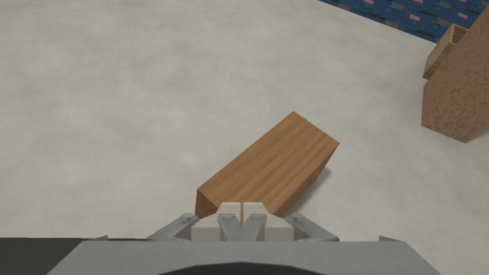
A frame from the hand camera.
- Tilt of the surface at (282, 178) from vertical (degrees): 90
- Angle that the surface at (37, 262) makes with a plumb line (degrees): 90
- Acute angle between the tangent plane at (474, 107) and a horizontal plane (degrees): 90
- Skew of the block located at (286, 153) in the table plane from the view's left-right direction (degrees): 49
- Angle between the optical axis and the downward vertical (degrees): 42
